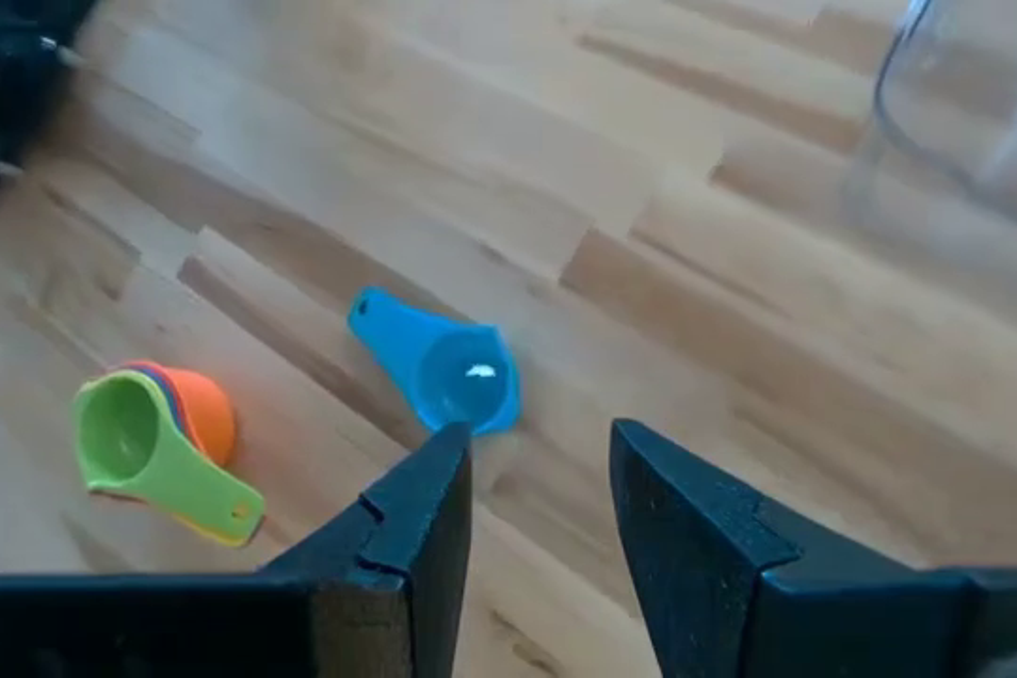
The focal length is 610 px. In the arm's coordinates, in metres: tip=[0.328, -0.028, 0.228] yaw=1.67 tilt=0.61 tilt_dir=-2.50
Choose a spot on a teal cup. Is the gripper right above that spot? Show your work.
Teal cup: pixel (451, 379)
Where the gripper would land: (660, 440)
Offset right in the image ≈ -0.113 m
Offset up in the image ≈ 0.033 m
Image right, in the arm's axes = (cos(yaw), sin(yaw)) = (cos(1.67), sin(1.67)) = (-0.099, 0.995)
Image up, in the arm's axes = (-sin(yaw), cos(yaw)) = (-0.995, -0.099)
Move = offset right × image right + offset up × image up = -0.113 × (-0.099, 0.995) + 0.033 × (-0.995, -0.099) = (-0.022, -0.116) m
Goal = tip + move = (0.328, -0.028) + (-0.022, -0.116) = (0.306, -0.144) m
Length of the move = √((-0.022)² + (-0.116)²) = 0.118 m
Lined up (within 0.02 m)? 0.118 ≥ 0.02, so no
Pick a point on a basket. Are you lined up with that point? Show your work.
Basket: pixel (987, 95)
Where the gripper would land: (660, 440)
Offset right in the image ≈ 0.166 m
Offset up in the image ≈ 0.172 m
Image right, in the arm's axes = (cos(yaw), sin(yaw)) = (cos(1.67), sin(1.67)) = (-0.099, 0.995)
Image up, in the arm's axes = (-sin(yaw), cos(yaw)) = (-0.995, -0.099)
Move = offset right × image right + offset up × image up = 0.166 × (-0.099, 0.995) + 0.172 × (-0.995, -0.099) = (-0.188, 0.148) m
Goal = tip + move = (0.328, -0.028) + (-0.188, 0.148) = (0.140, 0.120) m
Length of the move = √((-0.188)² + 0.148²) = 0.239 m
Lined up (within 0.02 m)? 0.239 ≥ 0.02, so no
